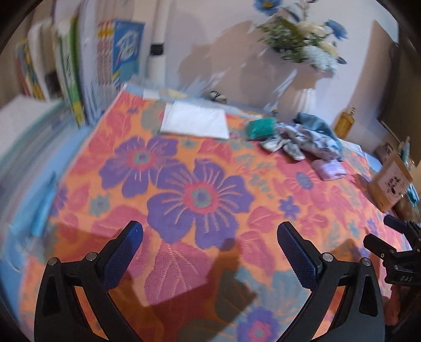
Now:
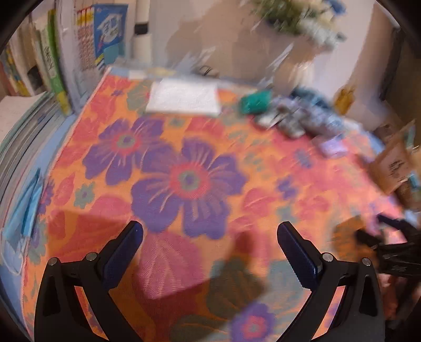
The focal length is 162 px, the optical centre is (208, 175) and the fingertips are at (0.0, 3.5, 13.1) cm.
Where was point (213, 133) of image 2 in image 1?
[223, 156]
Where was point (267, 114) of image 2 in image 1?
[271, 140]
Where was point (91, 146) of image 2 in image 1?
[106, 159]
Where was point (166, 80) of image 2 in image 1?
[179, 102]
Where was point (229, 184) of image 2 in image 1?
[237, 202]
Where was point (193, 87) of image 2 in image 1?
[203, 111]
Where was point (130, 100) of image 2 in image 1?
[144, 119]
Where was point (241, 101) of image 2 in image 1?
[247, 127]
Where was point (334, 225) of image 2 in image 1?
[333, 240]
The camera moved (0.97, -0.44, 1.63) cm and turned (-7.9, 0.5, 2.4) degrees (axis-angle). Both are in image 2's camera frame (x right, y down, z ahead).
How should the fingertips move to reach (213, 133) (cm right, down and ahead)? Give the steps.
In image 1: (223, 156)
Lens distortion: small
Corrected for the turn = (223, 156) rotated by (7.9, -0.5, -2.4) degrees = (221, 132)
Disparity in x = 221 - 213 = 8 px, too small to triangulate
Estimated depth ≈ 19.8 cm
Right of the camera = (x - centre x) * depth / focal length = (213 - 208) * 19.8 / 162 = 0.6 cm
Down from the camera = (y - centre y) * depth / focal length = (133 - 175) * 19.8 / 162 = -5.1 cm
From the fingertips = (right, down, depth) - fingertips = (0.6, -5.1, 19.8) - (0.0, 3.5, 13.1) = (0.6, -8.6, 6.7) cm
Between the fingers? no
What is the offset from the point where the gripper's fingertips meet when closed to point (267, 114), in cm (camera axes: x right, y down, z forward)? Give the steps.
In image 1: (271, 140)
Lens distortion: too large to triangulate
Estimated depth ≈ 22.7 cm
Right of the camera ≈ 9.1 cm
Down from the camera ≈ -9.4 cm
From the fingertips = (right, down, depth) - fingertips = (9.1, -9.4, 22.7) - (0.0, 3.5, 13.1) = (9.1, -12.9, 9.6) cm
Between the fingers? no
